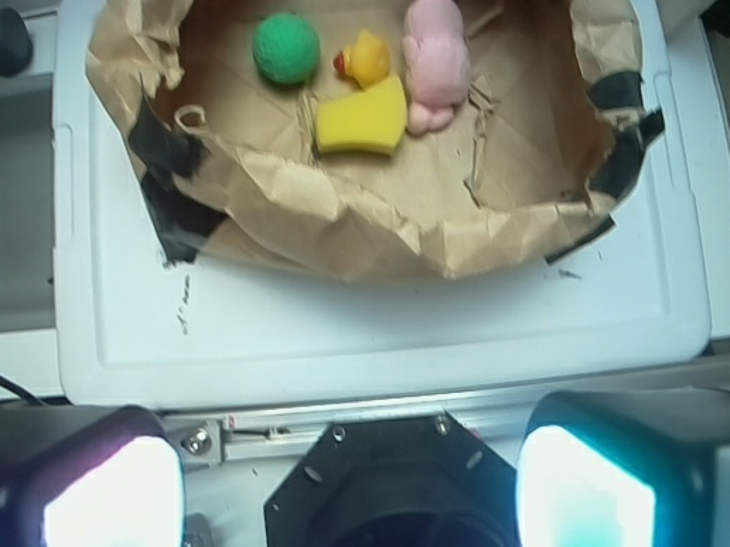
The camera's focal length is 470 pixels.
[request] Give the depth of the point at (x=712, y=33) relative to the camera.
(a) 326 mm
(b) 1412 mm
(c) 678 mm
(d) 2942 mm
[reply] a
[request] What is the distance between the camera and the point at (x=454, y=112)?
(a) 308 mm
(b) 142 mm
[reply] a
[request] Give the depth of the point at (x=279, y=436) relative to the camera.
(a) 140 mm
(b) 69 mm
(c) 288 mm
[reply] c
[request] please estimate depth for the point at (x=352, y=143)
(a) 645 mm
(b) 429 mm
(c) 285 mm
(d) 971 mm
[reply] c
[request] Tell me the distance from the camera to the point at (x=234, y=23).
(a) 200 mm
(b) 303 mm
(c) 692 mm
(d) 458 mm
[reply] b
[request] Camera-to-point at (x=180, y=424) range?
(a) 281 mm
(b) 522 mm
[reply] a
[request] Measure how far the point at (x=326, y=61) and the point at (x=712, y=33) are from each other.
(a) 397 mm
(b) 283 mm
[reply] b
